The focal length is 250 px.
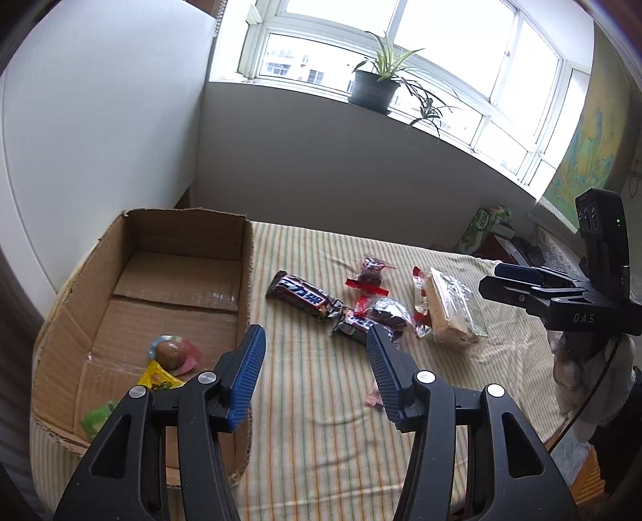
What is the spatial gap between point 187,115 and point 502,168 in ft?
7.129

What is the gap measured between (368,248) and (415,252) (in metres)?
0.104

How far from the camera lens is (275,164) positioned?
2.363 feet

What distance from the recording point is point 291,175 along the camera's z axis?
0.750 meters

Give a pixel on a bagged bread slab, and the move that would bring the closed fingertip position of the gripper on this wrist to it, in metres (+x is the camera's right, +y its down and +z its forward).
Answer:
(451, 317), offset (0.160, 0.026, 0.125)

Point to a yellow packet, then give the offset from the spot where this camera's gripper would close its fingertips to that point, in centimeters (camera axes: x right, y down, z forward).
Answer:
(159,379), offset (-12.7, 5.7, 2.4)

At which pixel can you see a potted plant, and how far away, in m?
(371, 89), 0.591 m

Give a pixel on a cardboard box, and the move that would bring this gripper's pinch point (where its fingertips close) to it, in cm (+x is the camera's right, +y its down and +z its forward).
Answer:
(189, 228), offset (-15.1, -8.0, 13.4)

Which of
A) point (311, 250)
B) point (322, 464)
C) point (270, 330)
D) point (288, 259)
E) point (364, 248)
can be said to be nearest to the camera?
point (322, 464)

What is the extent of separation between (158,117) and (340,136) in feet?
1.697

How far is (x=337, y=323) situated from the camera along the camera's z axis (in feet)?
0.867

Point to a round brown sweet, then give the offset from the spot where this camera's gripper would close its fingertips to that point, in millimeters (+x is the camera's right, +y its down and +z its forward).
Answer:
(168, 351), offset (-127, 39, 45)

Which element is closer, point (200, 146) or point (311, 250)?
point (311, 250)

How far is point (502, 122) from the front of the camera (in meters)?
1.241

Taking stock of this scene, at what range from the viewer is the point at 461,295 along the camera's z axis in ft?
0.969

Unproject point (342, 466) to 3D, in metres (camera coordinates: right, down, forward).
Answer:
(0.022, 0.168, 0.156)

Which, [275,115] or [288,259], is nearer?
[288,259]

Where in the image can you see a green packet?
(97,419)

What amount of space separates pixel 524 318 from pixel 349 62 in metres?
1.494

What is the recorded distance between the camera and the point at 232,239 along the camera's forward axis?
28.3cm

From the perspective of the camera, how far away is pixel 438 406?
60mm

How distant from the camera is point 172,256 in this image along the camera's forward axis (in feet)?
0.898

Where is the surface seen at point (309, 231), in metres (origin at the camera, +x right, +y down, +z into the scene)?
(-0.011, -0.056, 0.391)
